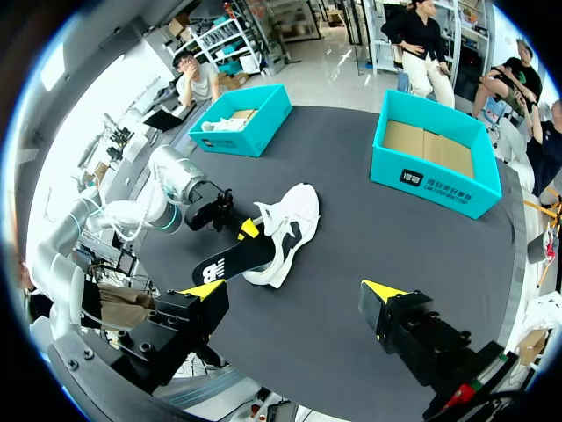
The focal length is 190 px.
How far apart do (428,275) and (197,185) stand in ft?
1.975

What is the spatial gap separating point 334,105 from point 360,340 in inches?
86.21

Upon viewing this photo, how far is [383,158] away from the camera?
1.268ft

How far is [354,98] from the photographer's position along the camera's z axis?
1.812 m

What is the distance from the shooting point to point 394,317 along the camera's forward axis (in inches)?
2.48

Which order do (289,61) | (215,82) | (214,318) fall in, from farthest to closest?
1. (289,61)
2. (215,82)
3. (214,318)

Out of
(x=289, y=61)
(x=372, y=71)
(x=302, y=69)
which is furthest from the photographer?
(x=289, y=61)

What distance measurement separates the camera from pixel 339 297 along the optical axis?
39.7cm

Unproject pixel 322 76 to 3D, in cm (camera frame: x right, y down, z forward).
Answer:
(42.0, -209.9, 218.3)

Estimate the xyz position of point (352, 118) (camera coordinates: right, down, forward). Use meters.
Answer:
(0.218, -0.371, 0.605)

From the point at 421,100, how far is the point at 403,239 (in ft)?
1.473

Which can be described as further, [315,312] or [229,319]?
[229,319]

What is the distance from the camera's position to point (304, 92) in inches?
82.68

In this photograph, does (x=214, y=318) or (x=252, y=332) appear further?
(x=252, y=332)

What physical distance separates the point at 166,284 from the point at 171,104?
383.1cm

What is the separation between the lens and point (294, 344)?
378 millimetres

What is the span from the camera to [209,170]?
0.717 m

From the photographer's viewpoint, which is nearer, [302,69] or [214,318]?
[214,318]

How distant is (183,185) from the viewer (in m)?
0.372

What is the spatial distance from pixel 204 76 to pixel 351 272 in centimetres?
195.7

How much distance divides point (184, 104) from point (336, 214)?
1.689 m

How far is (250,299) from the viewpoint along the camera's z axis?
45.6cm

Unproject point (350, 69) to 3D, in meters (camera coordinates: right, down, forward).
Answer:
(0.874, -2.285, 2.115)
